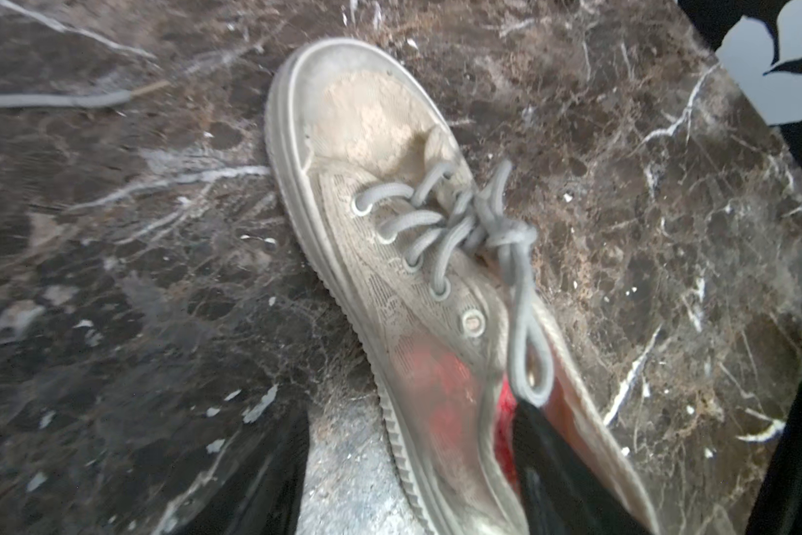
Question: Am I, at my fingertips, closer than 100 mm to the shoe near [412, 245]?
Answer: Yep.

